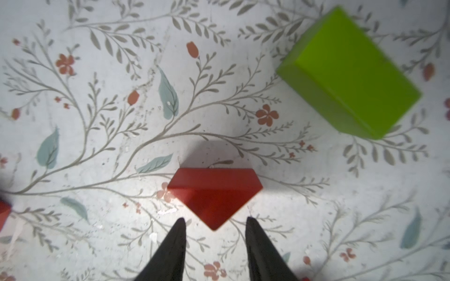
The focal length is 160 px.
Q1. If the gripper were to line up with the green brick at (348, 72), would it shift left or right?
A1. right

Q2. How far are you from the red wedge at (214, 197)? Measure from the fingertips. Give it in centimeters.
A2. 2.0

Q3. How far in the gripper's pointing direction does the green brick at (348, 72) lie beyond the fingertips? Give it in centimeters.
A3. 2.3

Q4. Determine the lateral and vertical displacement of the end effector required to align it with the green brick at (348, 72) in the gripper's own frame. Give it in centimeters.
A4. right: 6.5 / up: 8.0

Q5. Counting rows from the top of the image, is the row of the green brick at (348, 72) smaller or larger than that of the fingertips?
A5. smaller

